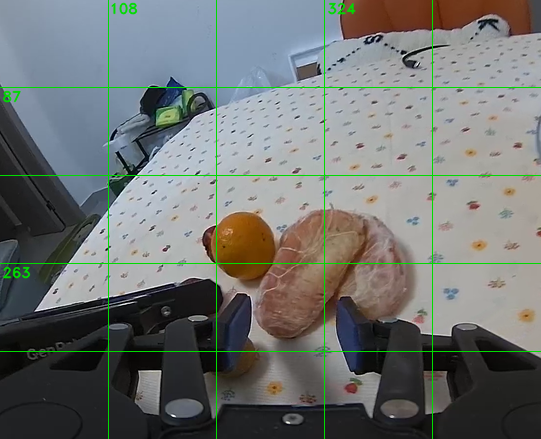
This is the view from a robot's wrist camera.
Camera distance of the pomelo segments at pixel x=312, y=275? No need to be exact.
178mm.
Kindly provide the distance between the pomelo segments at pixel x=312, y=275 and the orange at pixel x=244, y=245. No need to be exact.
49mm.
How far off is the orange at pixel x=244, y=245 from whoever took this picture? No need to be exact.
210mm.
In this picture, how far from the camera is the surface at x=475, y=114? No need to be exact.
260mm.
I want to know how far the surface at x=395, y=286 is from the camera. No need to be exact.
161mm.
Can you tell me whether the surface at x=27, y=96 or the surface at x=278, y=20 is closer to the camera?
The surface at x=278, y=20.
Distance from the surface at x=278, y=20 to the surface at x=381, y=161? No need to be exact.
1566mm.
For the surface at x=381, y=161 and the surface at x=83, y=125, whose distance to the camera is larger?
The surface at x=83, y=125.
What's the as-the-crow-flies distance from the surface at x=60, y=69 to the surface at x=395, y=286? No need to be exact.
2560mm.
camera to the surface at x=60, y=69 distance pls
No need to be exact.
2000mm.
